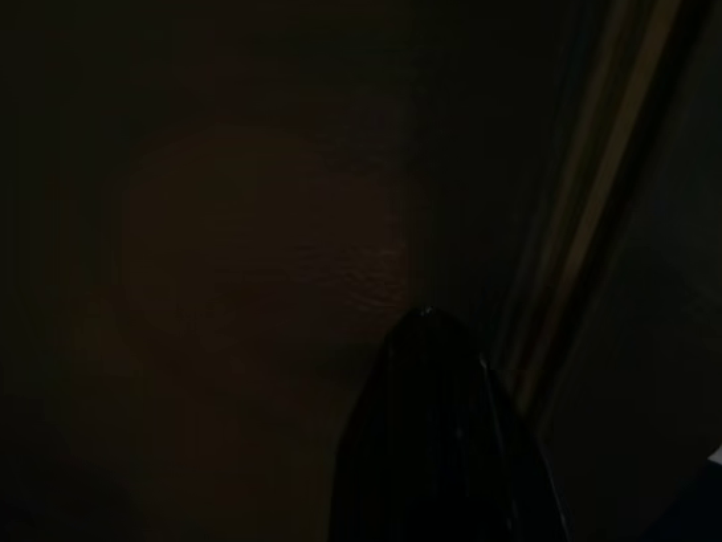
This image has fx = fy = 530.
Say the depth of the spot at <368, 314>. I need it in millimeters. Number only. 120
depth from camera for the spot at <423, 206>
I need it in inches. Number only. 3.9
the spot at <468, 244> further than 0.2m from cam no
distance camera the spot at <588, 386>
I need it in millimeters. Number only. 114
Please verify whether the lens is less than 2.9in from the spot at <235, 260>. no
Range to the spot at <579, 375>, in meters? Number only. 0.113
